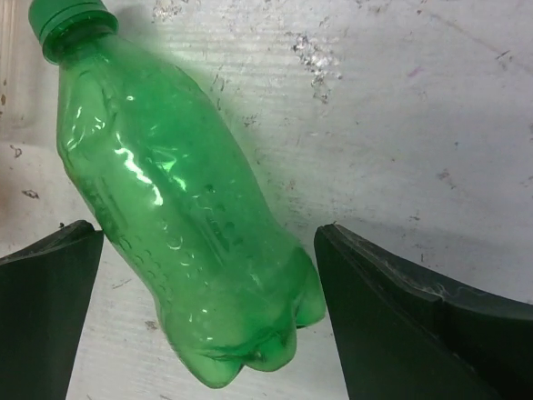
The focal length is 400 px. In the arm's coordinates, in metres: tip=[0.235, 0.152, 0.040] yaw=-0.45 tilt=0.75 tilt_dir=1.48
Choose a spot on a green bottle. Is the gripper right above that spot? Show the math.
Green bottle: at (156, 167)
Where the gripper would land: (206, 229)
Error right in the picture: about -0.009 m
Error up in the picture: about 0.027 m
Picture right, in the arm's axes = (cos(yaw), sin(yaw)) = (cos(-0.45), sin(-0.45)) = (0.900, -0.435)
Picture up, in the arm's axes = (-sin(yaw), cos(yaw)) = (0.435, 0.900)
Move = error right * picture right + error up * picture up = -0.009 * (0.900, -0.435) + 0.027 * (0.435, 0.900) = (0.004, 0.028) m
New position = tip + move = (0.235, 0.152) + (0.004, 0.028) = (0.239, 0.180) m
Length of the move = sqrt(0.004^2 + 0.028^2) = 0.028 m
Lined up (within 0.02 m)? 0.028 >= 0.02, so no
